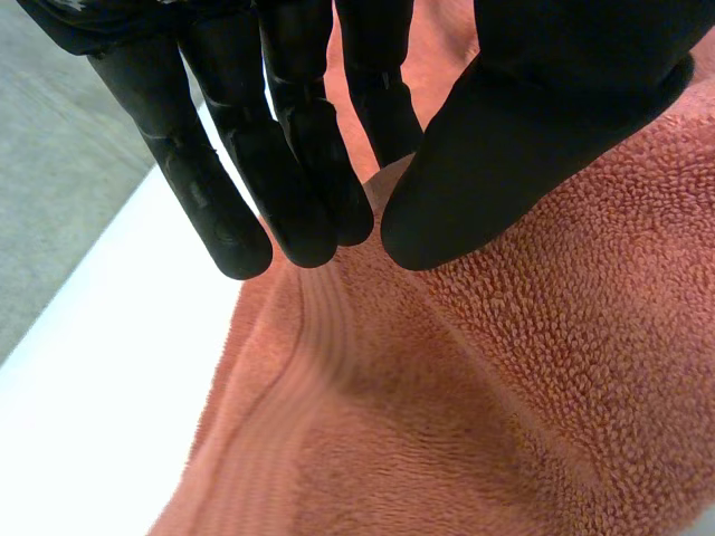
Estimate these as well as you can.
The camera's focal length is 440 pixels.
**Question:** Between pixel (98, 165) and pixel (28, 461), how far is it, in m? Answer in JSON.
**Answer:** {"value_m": 0.390}

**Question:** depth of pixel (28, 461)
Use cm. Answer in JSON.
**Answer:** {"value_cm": 35.7}

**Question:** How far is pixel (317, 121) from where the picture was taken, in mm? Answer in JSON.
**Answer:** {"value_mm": 133}

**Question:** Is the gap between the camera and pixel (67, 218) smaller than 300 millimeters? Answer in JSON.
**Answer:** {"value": false}

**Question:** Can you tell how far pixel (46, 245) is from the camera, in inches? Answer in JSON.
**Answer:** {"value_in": 22.2}

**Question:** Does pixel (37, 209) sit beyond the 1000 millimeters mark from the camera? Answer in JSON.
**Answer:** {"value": false}

